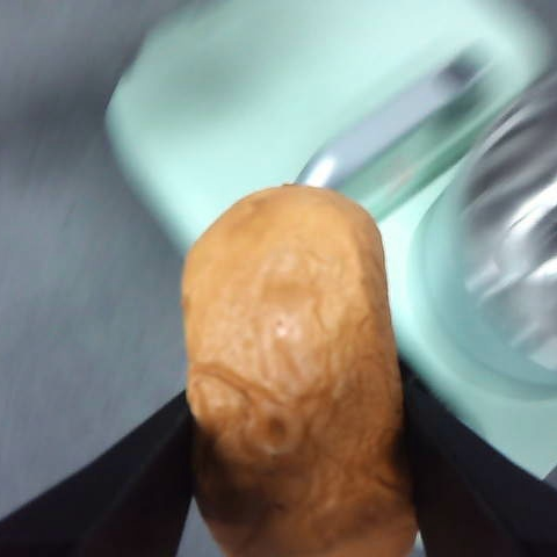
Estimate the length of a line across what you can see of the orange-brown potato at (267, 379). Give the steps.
True span ≈ 4.4 cm
Edge pixels: (187, 388), (397, 365)
Span in pixels = √((397 - 187)² + (388 - 365)²) = 211 px
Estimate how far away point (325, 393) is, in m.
0.100
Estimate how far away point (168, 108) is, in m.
0.327
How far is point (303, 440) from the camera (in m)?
0.098
